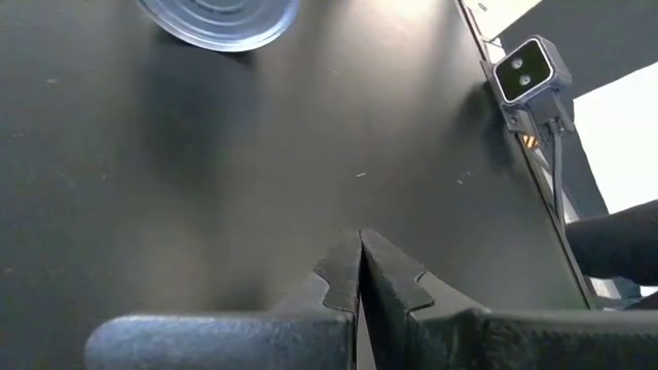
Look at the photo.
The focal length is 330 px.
From this vantage point, how far off is the surface at (65,21)?
1) 3 inches 2) 27 inches 3) 13 inches 4) 6 inches
=> 4) 6 inches
From this vantage point, how far off is the surface at (432,99)?
1) 54 inches 2) 18 inches 3) 10 inches 4) 31 inches
=> 3) 10 inches
From this vantage point, how far off is the surface at (45,204)?
1) 3 inches 2) 10 inches 3) 5 inches 4) 1 inch
=> 3) 5 inches
From this vantage point, how far off is the surface at (206,138)?
1) 7 inches 2) 3 inches 3) 4 inches 4) 10 inches
=> 1) 7 inches
From this vantage point, how far off is the surface at (528,27)?
1) 76 inches 2) 47 inches 3) 18 inches 4) 29 inches
=> 1) 76 inches
From this vantage point, how far off is the surface at (195,297)?
1) 6 inches 2) 4 inches
=> 1) 6 inches
